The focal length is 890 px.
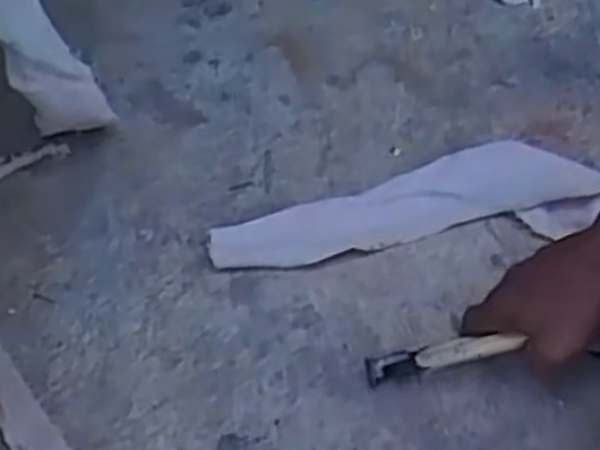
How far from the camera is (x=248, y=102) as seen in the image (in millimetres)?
882

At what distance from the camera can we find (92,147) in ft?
2.842

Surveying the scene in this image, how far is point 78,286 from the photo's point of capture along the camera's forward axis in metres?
0.770

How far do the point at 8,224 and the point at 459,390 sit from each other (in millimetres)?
422

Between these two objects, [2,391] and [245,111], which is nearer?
[2,391]

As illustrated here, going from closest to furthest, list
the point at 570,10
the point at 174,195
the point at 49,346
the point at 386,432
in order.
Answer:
the point at 386,432 → the point at 49,346 → the point at 174,195 → the point at 570,10

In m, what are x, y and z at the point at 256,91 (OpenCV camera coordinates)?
(-0.042, -0.130, 0.889)

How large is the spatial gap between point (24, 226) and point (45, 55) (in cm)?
15.8

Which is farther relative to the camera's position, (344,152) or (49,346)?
(344,152)

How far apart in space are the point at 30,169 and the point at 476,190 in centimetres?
41.1

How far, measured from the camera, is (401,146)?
83.3cm

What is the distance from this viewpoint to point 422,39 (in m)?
0.909

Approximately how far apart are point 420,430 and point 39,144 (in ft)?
1.465

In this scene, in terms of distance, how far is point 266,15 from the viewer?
3.129ft

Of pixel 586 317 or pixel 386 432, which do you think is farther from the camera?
pixel 386 432

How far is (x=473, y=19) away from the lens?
92.1cm

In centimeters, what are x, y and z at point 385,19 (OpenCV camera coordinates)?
(8.8, -21.0, 92.9)

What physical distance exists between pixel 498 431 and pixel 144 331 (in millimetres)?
298

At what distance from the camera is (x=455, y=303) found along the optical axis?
721 mm

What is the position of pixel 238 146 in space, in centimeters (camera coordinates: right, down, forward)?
(-5.7, -7.3, 85.4)

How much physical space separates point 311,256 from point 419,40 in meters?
0.282

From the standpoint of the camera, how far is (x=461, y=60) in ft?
2.917

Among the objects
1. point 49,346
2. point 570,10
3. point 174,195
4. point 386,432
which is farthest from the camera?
point 570,10
